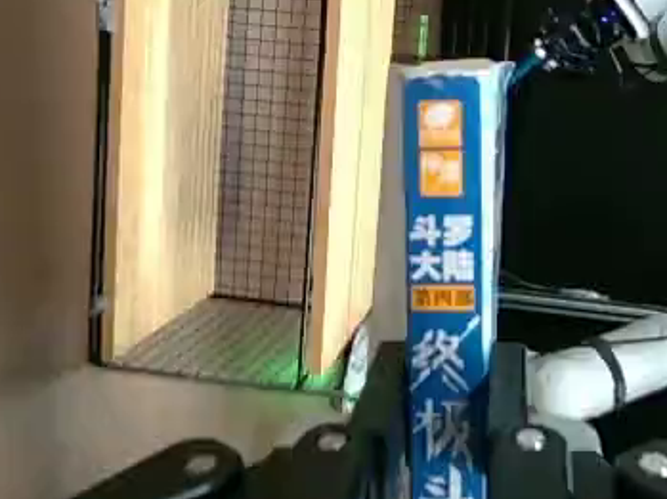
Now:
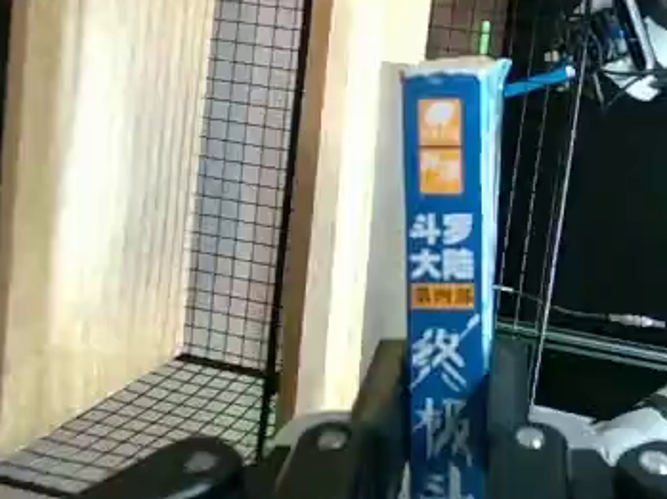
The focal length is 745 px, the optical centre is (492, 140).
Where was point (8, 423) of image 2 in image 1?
[117, 331]
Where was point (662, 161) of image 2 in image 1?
[587, 132]
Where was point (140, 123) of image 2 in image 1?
[185, 119]
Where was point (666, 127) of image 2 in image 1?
[589, 101]
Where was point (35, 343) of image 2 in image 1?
[131, 277]
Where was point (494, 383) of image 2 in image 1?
on the gripper
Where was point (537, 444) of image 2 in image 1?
on the gripper
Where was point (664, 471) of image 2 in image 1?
on the gripper
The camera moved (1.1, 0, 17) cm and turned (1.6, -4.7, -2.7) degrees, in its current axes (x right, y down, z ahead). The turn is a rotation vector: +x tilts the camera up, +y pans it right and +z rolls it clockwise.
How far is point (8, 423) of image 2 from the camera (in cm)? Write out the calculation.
In image 1: (117, 331)
Lens distortion: small
With the camera's turn undone = (117, 331) rotated by (-1.6, 4.7, 2.7) degrees = (180, 330)
Parallax in x = 180 − 8 = 172 px
Pixels from centre = 180 − 492 = -312 px
Depth = (focal length × move right − pixels from centre × move ahead) / parallax = (745 × 1.1 − (-312) × 17) / 172 = (819.5 − (-5304)) / 172 = 6123.5 / 172 = 35.6 cm
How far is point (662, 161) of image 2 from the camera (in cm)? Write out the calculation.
In image 1: (587, 132)
Lens distortion: small
With the camera's turn undone = (587, 132) rotated by (-1.6, 4.7, 2.7) degrees = (650, 159)
Parallax in x = 650 − 662 = -12 px
Pixels from centre = 650 − 492 = 158 px
Depth = (focal length × move right − pixels from centre × move ahead) / parallax = (745 × 1.1 − 158 × 17) / (-12) = (819.5 − 2686) / (-12) = -1866.5 / (-12) = 155.5 cm
